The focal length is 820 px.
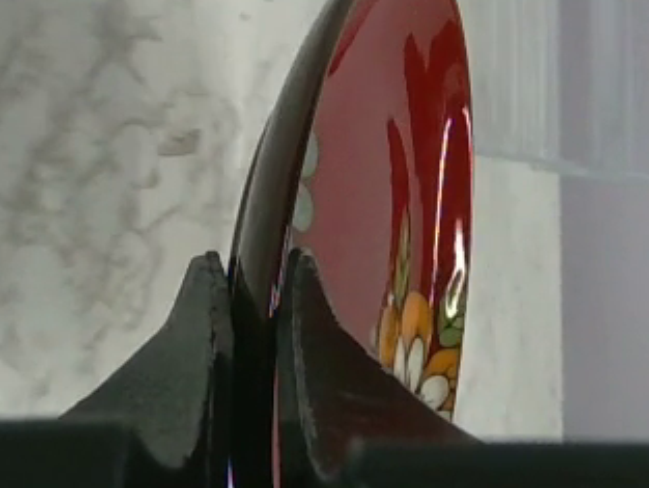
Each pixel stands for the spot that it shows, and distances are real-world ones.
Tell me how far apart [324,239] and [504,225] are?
526 millimetres

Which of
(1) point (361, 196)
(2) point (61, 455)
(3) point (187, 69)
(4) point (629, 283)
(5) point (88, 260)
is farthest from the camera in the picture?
(4) point (629, 283)

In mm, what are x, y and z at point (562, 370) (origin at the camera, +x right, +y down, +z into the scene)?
(261, 137, 929)

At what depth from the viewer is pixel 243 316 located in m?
0.114

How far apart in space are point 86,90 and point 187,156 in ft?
0.186

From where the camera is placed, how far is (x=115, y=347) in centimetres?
27.4

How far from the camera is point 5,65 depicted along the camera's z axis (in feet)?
0.750

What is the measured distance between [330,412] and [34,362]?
0.186 meters

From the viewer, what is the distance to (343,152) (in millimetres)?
185

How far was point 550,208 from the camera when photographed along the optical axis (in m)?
0.818

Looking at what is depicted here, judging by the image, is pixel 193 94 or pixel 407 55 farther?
pixel 193 94

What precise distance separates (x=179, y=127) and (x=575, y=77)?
0.715 m

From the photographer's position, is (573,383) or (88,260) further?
(573,383)

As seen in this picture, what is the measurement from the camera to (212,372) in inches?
3.61

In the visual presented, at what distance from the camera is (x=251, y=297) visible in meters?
0.117

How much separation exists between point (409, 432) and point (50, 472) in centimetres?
1.5

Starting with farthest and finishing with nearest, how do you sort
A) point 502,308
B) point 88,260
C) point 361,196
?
point 502,308 → point 88,260 → point 361,196

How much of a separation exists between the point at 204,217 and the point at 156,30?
0.243ft

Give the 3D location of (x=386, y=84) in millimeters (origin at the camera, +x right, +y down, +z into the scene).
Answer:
(15, -39, 199)

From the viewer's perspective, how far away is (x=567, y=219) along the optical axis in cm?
92.3

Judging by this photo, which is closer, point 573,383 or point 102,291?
point 102,291

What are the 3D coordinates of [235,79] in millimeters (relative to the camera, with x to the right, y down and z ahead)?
(-37, -69, 334)

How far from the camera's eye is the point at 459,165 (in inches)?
9.56
